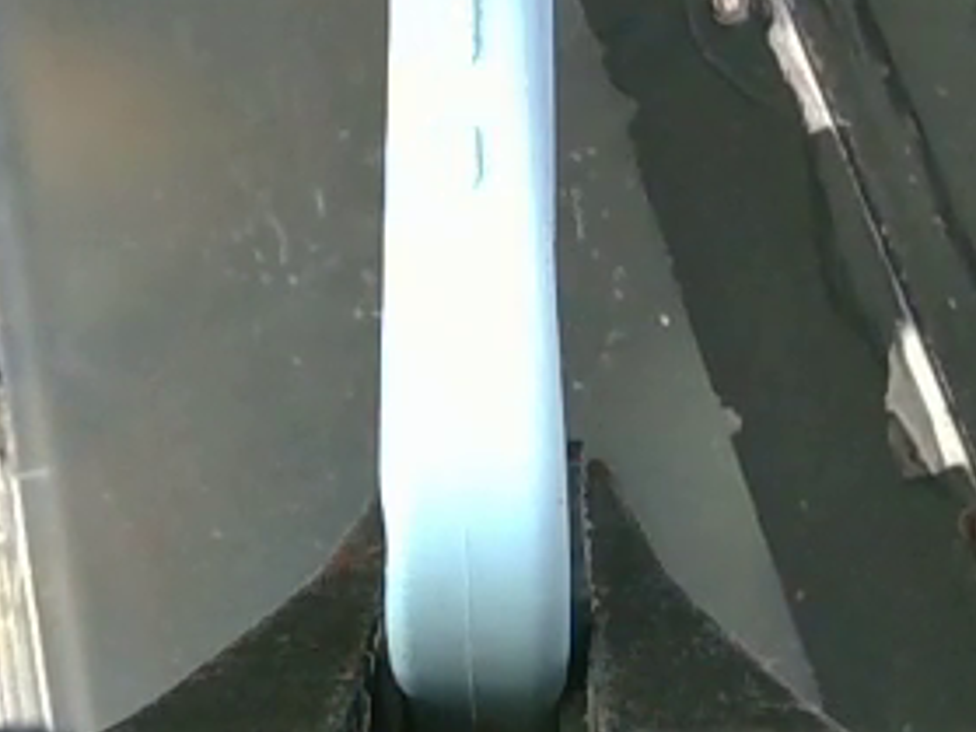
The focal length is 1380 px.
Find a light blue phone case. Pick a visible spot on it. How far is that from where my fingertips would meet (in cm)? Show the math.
Where the fingertips would meet: pixel (509, 484), depth ≈ 14.9 cm
Light blue phone case: pixel (474, 380), depth ≈ 9.1 cm
Forward = object depth - fingertip depth = 9.1 - 14.9 = -5.8 cm
Right of the fingertips ≈ 0.0 cm
Down from the fingertips ≈ -1.4 cm
Distance = √(forward² + right² + down²) = √((-5.8)² + 0.0² + (-1.4)²) = 6.0 cm
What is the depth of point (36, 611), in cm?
62.5
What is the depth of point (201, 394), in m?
0.55
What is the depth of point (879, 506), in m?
0.35
